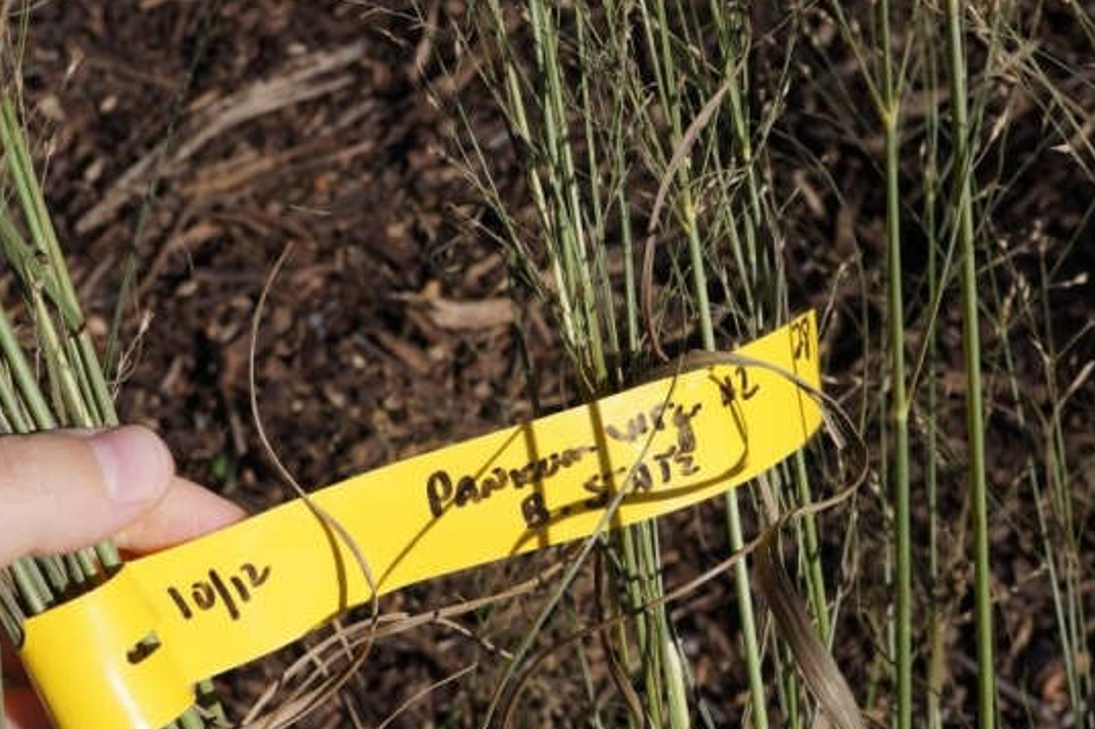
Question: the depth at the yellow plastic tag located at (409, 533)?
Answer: approx. 48.8 cm

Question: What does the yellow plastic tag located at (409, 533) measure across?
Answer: approx. 2.4 cm

